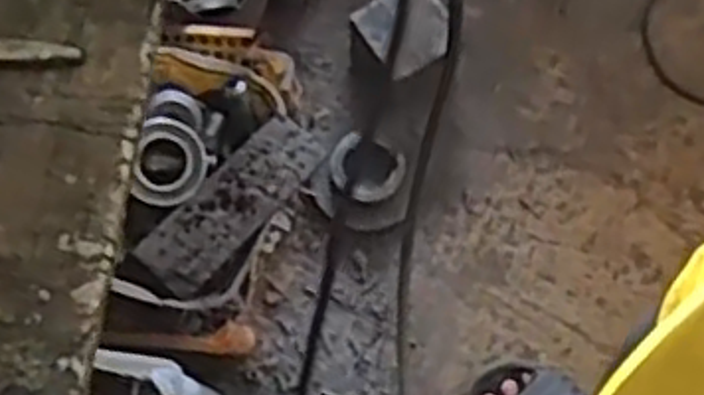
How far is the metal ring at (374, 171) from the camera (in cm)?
134.3
